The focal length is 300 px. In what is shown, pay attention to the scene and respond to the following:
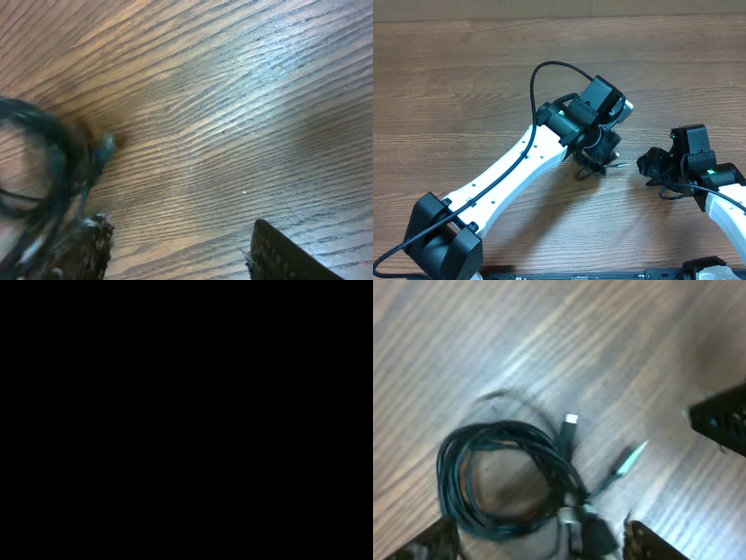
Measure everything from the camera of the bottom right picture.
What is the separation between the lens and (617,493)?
0.250 metres

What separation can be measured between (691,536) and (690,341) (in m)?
0.169

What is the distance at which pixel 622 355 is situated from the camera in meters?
0.256

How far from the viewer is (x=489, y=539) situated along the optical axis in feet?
0.774

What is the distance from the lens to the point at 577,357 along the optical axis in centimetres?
25.2

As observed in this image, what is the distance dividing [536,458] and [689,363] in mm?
156

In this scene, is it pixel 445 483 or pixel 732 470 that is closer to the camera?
pixel 445 483

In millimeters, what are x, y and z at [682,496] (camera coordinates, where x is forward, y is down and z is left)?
(256, 66, -106)

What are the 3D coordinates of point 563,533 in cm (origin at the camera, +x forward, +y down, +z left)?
(24.4, 9.5, -0.3)

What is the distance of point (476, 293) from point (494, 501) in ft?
0.571

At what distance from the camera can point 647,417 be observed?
0.256 metres

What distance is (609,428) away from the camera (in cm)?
25.2

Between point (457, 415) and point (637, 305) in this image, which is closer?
point (457, 415)

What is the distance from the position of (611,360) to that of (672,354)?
2.12 inches

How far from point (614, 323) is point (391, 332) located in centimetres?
18.6

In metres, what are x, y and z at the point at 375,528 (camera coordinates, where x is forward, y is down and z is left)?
(0.228, 0.088, 0.150)

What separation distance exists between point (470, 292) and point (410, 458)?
0.147m

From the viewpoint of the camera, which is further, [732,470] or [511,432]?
[732,470]

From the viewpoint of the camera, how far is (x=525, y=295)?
0.250 meters

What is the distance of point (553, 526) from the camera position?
24.3cm

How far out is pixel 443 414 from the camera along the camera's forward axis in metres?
0.238
